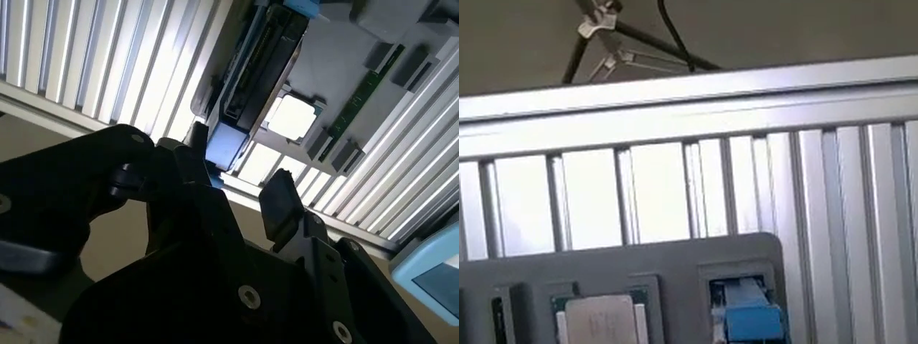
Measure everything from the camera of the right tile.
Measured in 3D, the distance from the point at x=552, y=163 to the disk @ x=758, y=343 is twenty centimetres.
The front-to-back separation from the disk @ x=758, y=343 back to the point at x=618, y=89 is sixteen centimetres.
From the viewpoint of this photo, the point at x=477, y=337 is thirty-two centimetres away.
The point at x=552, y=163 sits thirty-five centimetres from the camera.
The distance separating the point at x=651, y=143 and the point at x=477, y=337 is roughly fifteen centimetres.
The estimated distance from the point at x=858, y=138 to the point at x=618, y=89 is fifteen centimetres.
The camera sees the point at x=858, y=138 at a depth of thirty-five centimetres.
